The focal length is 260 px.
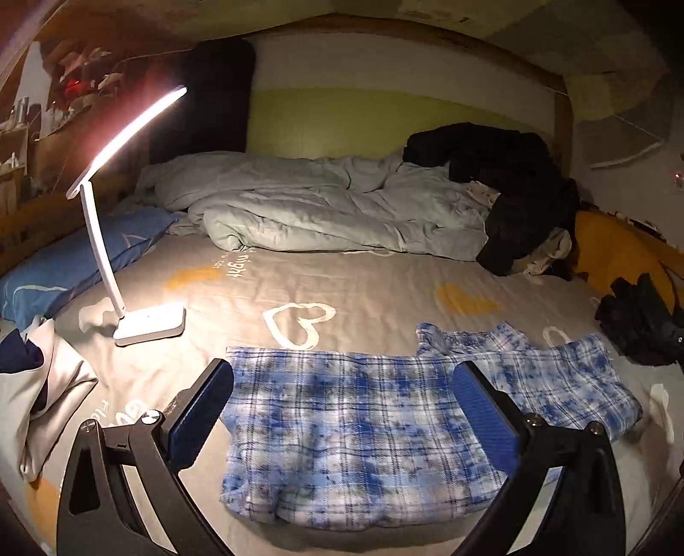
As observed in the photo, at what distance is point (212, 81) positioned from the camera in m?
0.713

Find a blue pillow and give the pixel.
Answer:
(81, 257)

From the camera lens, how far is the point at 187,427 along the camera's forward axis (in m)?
0.066

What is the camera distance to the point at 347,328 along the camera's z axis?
0.416 meters

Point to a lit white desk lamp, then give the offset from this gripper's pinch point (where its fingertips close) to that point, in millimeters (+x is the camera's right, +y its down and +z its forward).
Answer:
(150, 323), offset (-315, 27, 211)

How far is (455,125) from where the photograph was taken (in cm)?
73.8

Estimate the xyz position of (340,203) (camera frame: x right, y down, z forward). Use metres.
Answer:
(-0.006, -0.268, 0.827)

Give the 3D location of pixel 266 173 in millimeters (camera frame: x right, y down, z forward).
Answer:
(-255, -377, 800)

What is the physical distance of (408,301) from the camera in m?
0.490

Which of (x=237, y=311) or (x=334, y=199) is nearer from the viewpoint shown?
(x=237, y=311)

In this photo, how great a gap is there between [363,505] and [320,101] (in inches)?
44.87

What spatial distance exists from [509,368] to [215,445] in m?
0.348

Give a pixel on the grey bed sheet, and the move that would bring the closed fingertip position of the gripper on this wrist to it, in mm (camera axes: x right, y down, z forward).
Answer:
[342, 282], offset (0, -41, 415)

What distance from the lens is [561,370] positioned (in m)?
0.264

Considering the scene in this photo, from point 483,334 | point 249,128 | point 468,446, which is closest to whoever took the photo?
point 468,446

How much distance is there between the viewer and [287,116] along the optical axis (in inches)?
34.45

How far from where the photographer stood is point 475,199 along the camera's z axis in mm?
756

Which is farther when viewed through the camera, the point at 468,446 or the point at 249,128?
the point at 249,128

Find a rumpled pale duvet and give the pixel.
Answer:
[325,210]

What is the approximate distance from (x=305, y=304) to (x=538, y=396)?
1.324 feet

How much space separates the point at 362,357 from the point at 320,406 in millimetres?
78
